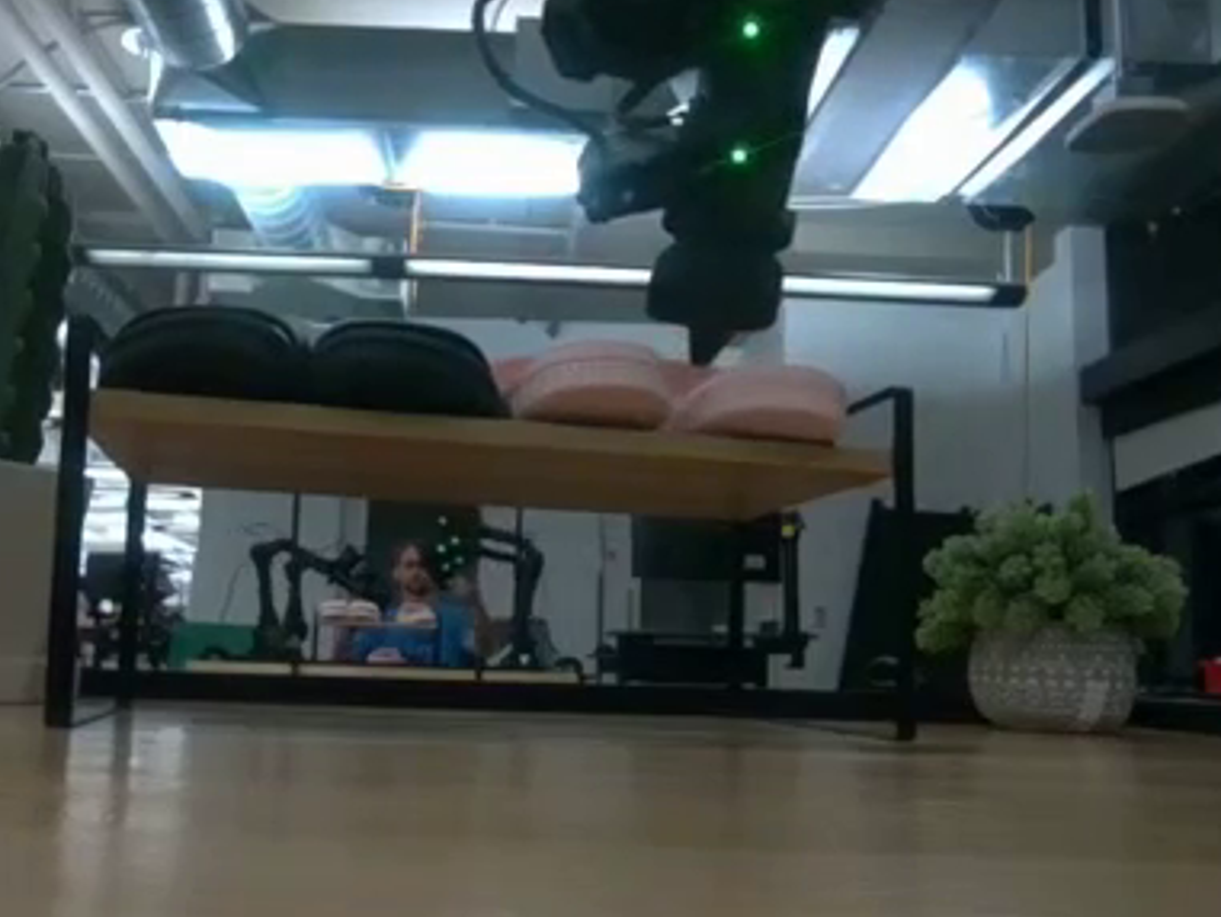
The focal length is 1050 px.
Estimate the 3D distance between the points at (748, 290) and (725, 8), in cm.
12.7
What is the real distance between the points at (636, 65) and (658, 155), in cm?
4.4
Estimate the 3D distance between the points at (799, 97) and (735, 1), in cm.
5.4
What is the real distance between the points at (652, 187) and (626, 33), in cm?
7.3
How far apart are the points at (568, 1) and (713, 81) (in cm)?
8.1
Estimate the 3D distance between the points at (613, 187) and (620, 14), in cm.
7.8
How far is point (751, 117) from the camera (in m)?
0.50
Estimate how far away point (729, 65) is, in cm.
49.2
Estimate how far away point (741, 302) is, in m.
0.50
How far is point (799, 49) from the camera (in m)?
0.48
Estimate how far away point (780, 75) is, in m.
0.49
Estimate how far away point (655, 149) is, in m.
0.54
